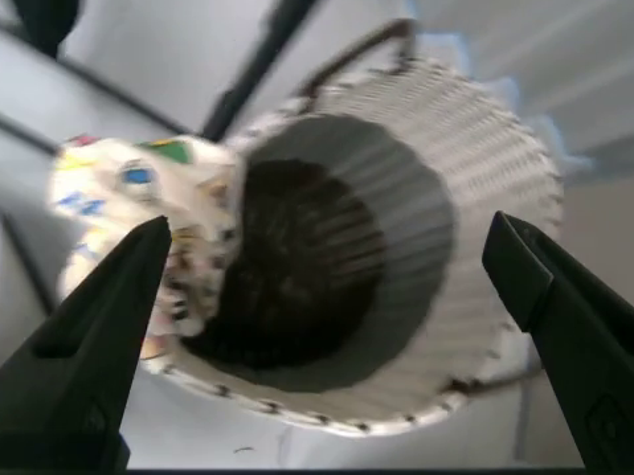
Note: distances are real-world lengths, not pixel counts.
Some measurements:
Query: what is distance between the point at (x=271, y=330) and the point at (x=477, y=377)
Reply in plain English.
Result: Straight line: 43.8 centimetres.
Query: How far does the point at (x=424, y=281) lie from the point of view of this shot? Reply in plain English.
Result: Somewhere near 64.2 centimetres.
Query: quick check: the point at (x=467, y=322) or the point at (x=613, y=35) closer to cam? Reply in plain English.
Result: Going with the point at (x=467, y=322).
